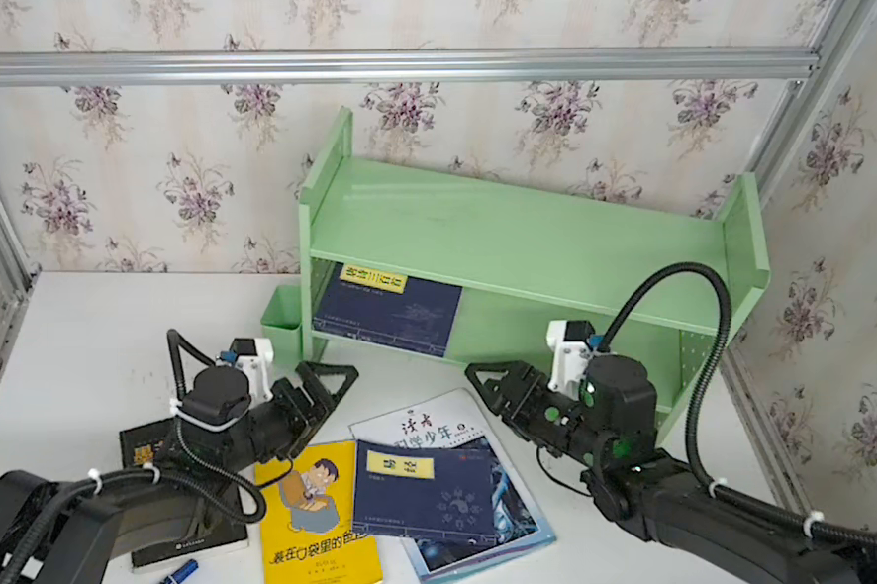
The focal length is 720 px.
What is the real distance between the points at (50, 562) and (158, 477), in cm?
16.3
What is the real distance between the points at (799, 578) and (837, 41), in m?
0.809
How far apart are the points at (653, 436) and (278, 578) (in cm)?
46.6
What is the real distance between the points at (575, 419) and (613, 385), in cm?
9.0
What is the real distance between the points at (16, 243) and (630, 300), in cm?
96.4
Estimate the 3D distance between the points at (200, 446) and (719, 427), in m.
0.772
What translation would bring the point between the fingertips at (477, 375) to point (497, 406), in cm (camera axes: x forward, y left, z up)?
-8.2, -0.7, -3.1
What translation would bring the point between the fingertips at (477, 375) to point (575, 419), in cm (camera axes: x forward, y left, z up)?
-11.2, -8.3, -4.2
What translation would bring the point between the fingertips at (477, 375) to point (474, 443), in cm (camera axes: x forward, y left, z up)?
13.5, -2.1, -10.1
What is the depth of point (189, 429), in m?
0.721
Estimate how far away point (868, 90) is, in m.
0.940
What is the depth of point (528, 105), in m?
1.085
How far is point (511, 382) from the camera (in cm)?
79.7
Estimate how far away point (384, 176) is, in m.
0.978
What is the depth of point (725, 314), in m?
0.658
